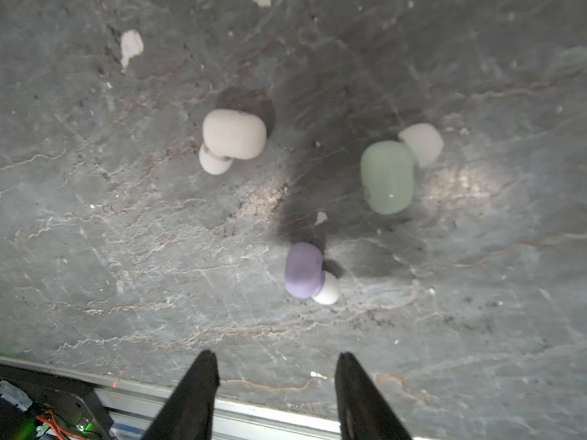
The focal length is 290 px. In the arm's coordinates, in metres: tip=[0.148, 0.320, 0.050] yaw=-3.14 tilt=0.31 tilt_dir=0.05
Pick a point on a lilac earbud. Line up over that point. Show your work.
Lilac earbud: pixel (303, 271)
Spot straight below the gripper: (301, 280)
Gap right in the picture ~ 0.002 m
Gap up in the picture ~ 0.017 m
Picture right, in the arm's axes = (cos(yaw), sin(yaw)) = (cos(-3.14), sin(-3.14)) = (-1.000, -0.002)
Picture up, in the arm's axes = (-sin(yaw), cos(yaw)) = (0.002, -1.000)
Move = gap right * picture right + gap up * picture up = 0.002 * (-1.000, -0.002) + 0.017 * (0.002, -1.000) = (-0.002, -0.017) m
New position = tip + move = (0.148, 0.320) + (-0.002, -0.017) = (0.146, 0.303) m
Length of the move = sqrt((-0.002)**2 + (-0.017)**2) = 0.017 m
Lined up before moving (within 0.02 m)? 0.017 < 0.02, so yes
